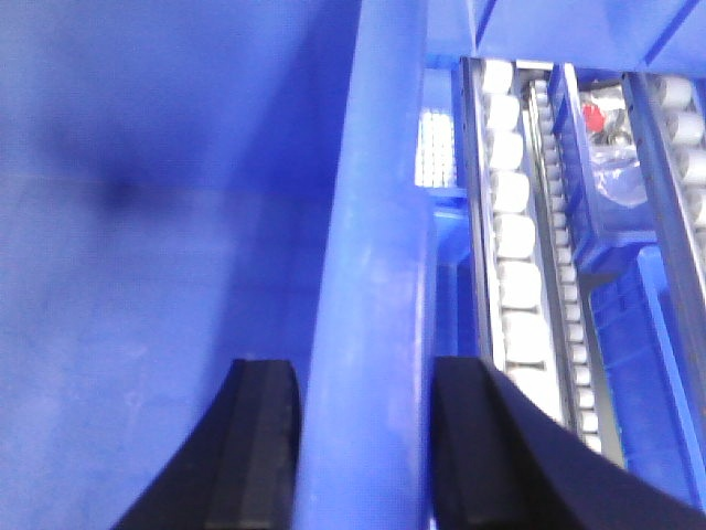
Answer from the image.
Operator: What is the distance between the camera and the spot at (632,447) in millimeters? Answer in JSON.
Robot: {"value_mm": 815}
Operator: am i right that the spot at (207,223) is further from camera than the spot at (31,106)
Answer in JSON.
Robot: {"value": true}
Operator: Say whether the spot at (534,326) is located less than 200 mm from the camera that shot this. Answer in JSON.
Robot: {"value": false}
